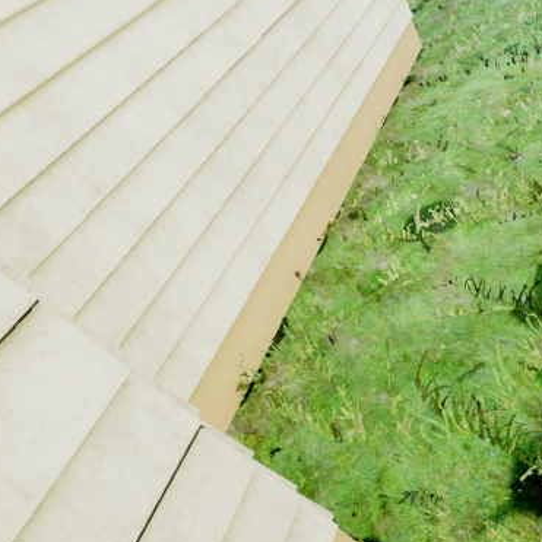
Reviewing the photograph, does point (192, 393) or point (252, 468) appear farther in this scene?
point (192, 393)

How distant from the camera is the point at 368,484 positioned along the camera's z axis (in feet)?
6.75

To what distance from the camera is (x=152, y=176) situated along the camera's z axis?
8.14 feet

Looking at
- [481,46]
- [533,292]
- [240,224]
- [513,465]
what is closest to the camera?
[513,465]

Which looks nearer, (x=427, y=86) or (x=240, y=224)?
(x=240, y=224)

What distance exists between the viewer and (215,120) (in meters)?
2.79

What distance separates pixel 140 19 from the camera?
2468mm

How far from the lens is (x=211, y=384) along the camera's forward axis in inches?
107

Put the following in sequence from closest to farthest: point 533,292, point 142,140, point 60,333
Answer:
point 60,333 → point 533,292 → point 142,140

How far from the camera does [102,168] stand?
7.51ft

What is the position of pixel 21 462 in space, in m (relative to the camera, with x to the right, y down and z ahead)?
(-0.45, 0.35, 0.96)

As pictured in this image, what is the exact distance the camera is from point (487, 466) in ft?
5.91

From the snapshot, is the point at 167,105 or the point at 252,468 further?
the point at 167,105

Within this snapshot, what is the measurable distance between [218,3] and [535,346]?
262 centimetres

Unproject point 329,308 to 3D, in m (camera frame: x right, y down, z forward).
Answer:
(0.39, 0.24, 2.97)

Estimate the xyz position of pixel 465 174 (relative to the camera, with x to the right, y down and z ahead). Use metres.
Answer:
(1.38, -0.68, 3.09)

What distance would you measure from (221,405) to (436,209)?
5.79 feet

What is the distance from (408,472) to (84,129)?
2082 millimetres

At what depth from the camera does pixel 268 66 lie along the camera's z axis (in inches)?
123

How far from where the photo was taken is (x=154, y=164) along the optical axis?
2490 millimetres

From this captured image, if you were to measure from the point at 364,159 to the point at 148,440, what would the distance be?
3.38 meters

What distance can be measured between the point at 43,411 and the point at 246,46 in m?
2.65

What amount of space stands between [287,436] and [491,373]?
1092mm
